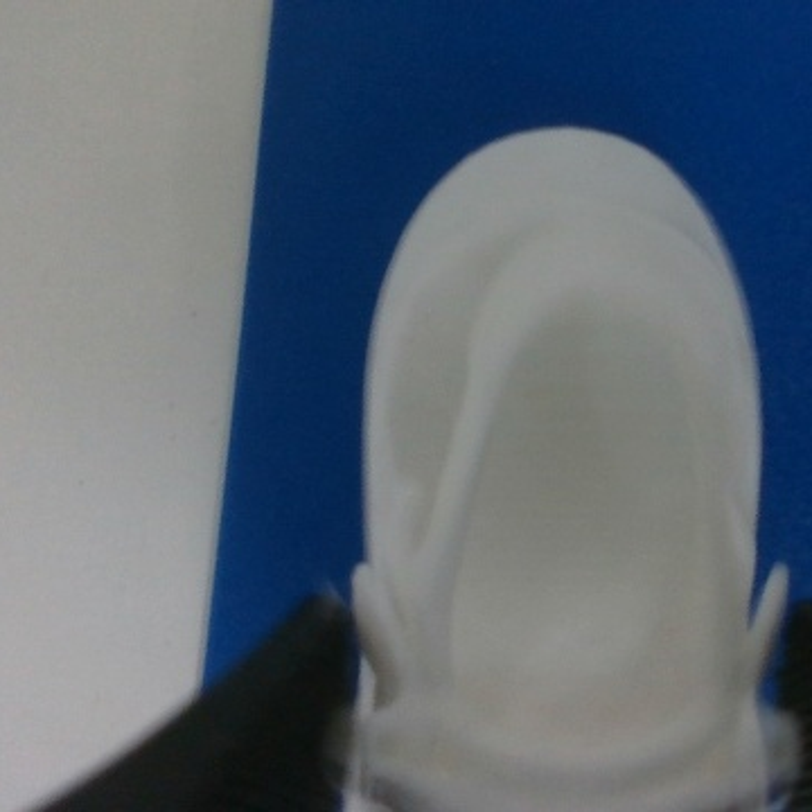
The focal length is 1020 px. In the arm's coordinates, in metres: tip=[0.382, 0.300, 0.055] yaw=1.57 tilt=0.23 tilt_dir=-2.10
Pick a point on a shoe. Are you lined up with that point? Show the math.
Shoe: pixel (560, 429)
Spot straight below the gripper: (579, 612)
Offset right in the image ≈ -0.005 m
Offset up in the image ≈ 0.023 m
Image right, in the arm's axes = (cos(yaw), sin(yaw)) = (cos(1.57), sin(1.57)) = (0.001, 1.000)
Image up, in the arm's axes = (-sin(yaw), cos(yaw)) = (-1.000, 0.001)
Move = offset right * image right + offset up * image up = -0.005 * (0.001, 1.000) + 0.023 * (-1.000, 0.001) = (-0.023, -0.005) m
Goal = tip + move = (0.382, 0.300) + (-0.023, -0.005) = (0.359, 0.295) m
Distance to move = sqrt((-0.023)^2 + (-0.005)^2) = 0.024 m
Lined up (within 0.02 m)? 0.024 >= 0.02, so no
